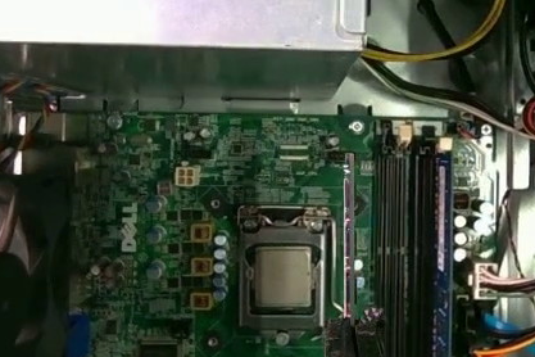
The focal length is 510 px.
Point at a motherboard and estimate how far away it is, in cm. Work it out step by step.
Position in the image: (234, 233)
Opposite edges: (79, 270), (451, 275)
Span in pixels = sqrt((451 - 79)^2 + (275 - 270)^2) = 372 px
Real span: about 19.7 cm
Distance from the camera = focal length * real span / span in pixels = 510 * 19.7 / 372 = 27.0 cm
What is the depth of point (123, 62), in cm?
16.8
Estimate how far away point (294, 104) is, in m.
0.29
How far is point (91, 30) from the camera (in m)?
0.14
